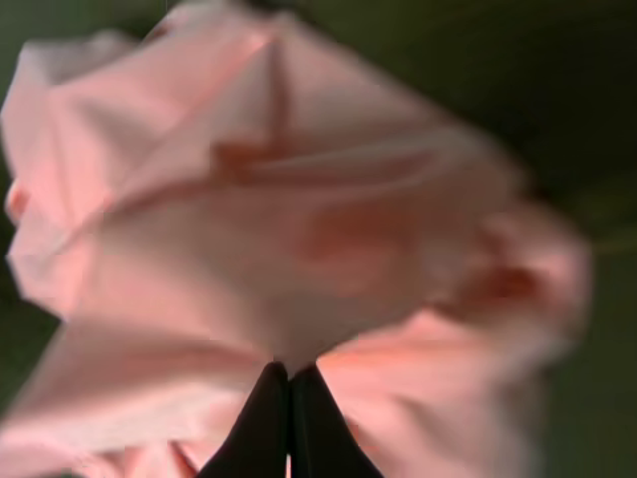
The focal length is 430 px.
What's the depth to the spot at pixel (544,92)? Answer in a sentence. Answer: The spot at pixel (544,92) is at a depth of 19.8 centimetres.
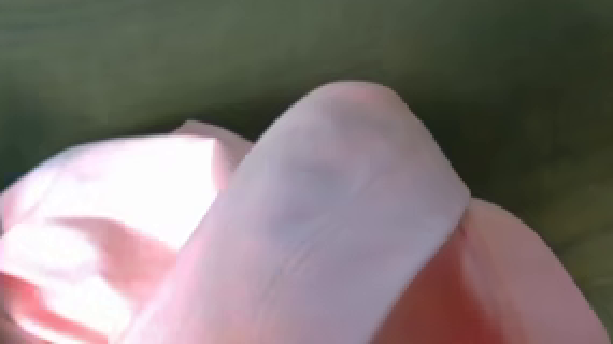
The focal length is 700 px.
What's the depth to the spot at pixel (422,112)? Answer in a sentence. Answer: The spot at pixel (422,112) is at a depth of 36.3 centimetres.
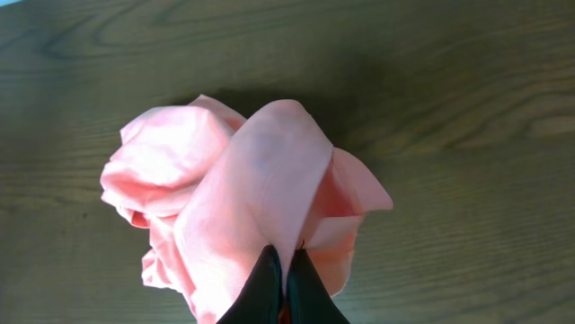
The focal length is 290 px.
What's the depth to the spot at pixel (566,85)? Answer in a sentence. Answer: The spot at pixel (566,85) is at a depth of 29.2 centimetres.
